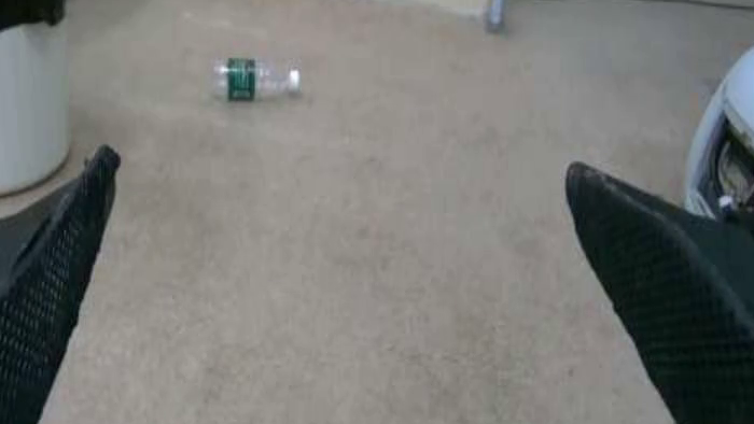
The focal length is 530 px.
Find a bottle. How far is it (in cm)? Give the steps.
Location: (242, 78)
Endpoints: (214, 79), (299, 79)
Size in pixels = 299 - 214 = 85 px
Actual size: about 16.5 cm
Distance = focal length * actual size / size in pixels = 530 * 16.5 / 85 = 102.9 cm
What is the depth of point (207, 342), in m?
0.58
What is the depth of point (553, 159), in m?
0.95
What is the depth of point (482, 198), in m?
0.83
